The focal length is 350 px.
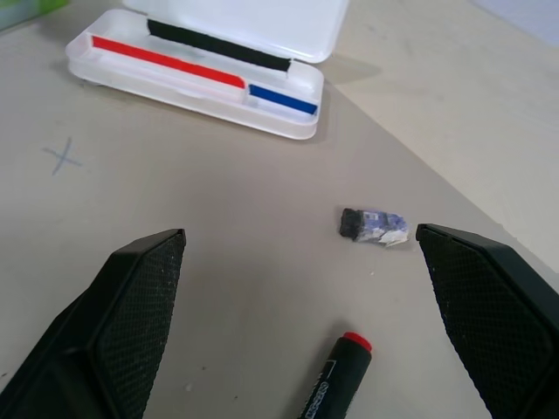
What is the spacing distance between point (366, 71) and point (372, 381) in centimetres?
29.4

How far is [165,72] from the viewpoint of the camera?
0.844 feet

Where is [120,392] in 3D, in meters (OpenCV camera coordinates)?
(-0.028, 0.033, 0.061)

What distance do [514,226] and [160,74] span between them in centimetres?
29.3

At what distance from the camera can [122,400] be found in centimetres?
6.2

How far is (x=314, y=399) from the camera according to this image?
15.6 cm

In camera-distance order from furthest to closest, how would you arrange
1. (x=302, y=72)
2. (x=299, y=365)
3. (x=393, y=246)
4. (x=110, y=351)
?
(x=302, y=72), (x=393, y=246), (x=299, y=365), (x=110, y=351)

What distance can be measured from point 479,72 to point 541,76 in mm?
97

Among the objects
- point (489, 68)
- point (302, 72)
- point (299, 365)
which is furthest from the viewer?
point (489, 68)

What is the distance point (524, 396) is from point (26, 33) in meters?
0.36

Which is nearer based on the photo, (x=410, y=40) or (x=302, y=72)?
(x=302, y=72)

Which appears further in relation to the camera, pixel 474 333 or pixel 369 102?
pixel 369 102

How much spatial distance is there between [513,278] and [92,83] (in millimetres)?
273

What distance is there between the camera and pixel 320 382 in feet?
0.53

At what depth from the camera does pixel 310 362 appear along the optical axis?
17.5cm

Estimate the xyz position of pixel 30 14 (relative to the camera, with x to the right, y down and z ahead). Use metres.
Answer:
(-0.201, -0.159, 0.279)

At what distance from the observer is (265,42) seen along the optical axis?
29.0cm

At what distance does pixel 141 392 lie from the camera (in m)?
0.07

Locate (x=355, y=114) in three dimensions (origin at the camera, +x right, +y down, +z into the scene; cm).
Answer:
(7.1, -8.3, 30.3)

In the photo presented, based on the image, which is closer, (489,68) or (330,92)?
(330,92)

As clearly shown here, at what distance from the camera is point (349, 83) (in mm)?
331

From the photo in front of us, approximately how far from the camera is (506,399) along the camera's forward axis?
64mm

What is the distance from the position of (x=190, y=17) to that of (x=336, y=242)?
0.21 m
